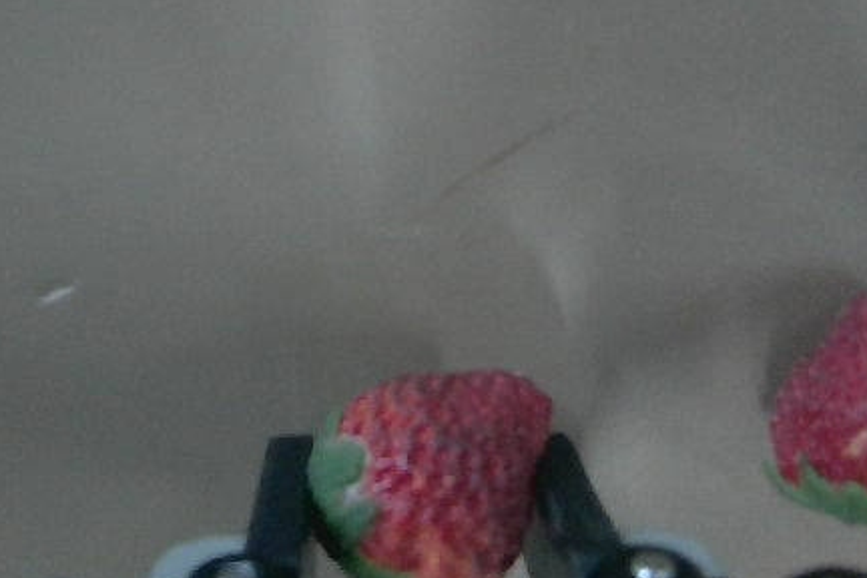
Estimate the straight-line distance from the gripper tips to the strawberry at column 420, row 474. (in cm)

3.3

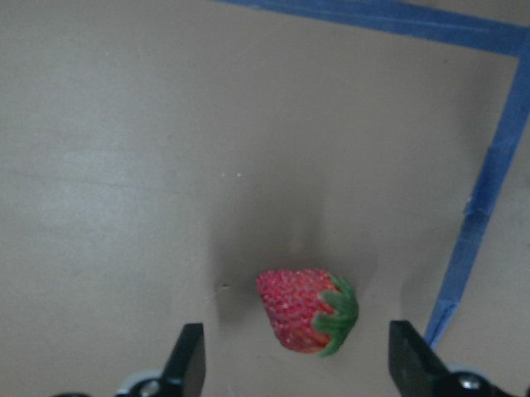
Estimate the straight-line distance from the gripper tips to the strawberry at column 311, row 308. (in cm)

3.5

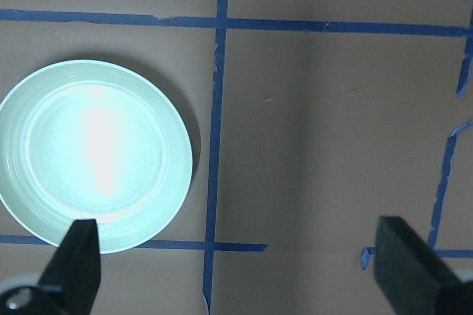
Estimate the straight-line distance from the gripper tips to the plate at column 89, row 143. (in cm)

32.6

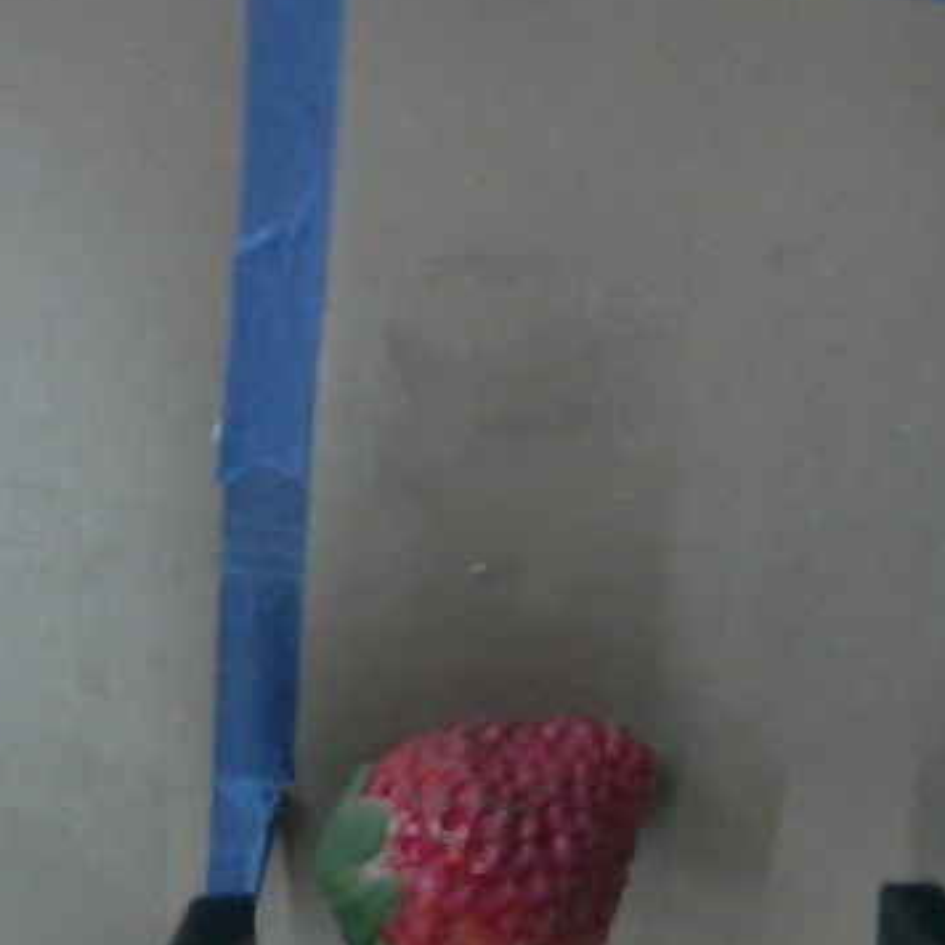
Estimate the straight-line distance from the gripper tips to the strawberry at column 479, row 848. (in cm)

4.0

